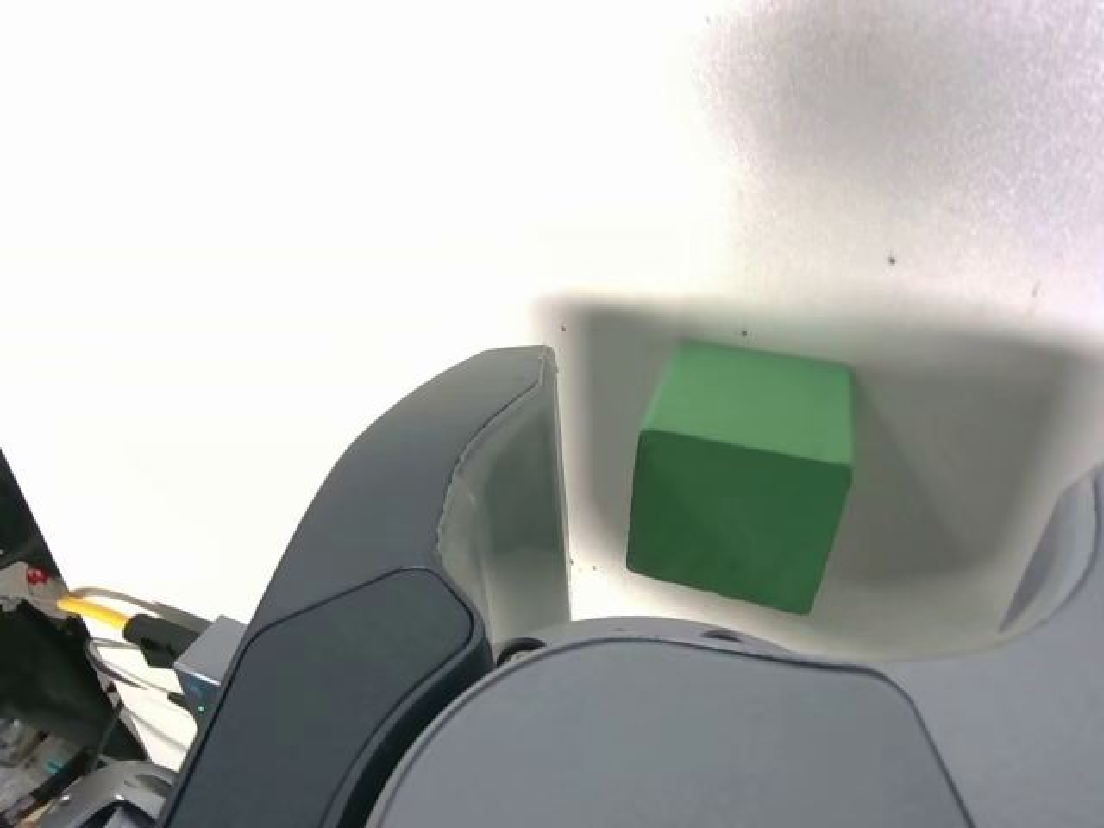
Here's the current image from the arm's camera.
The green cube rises four centimetres from the work surface.
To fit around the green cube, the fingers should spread four centimetres.
